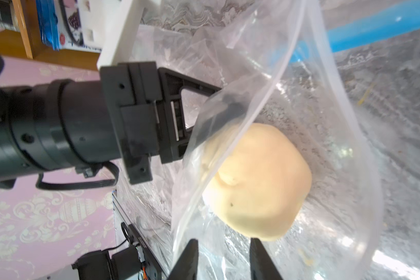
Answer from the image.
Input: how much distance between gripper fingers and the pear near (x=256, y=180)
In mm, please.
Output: 42
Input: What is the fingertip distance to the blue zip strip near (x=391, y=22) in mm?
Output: 149
